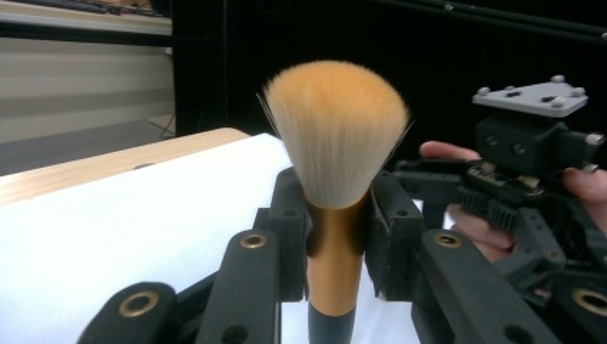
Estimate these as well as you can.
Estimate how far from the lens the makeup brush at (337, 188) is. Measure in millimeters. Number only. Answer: 81
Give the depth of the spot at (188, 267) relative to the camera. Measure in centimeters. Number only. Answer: 30.0
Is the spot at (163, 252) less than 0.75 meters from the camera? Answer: yep
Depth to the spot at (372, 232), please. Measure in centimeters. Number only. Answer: 8.6
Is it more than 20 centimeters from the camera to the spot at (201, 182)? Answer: yep
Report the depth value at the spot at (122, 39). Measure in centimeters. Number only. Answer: 104.8
